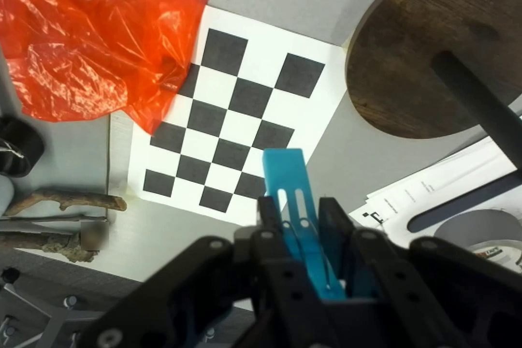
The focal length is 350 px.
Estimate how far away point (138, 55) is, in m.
0.352
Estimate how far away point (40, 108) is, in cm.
40.7
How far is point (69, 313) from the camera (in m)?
2.006
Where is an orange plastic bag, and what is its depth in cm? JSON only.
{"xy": [98, 52], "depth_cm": 35.1}
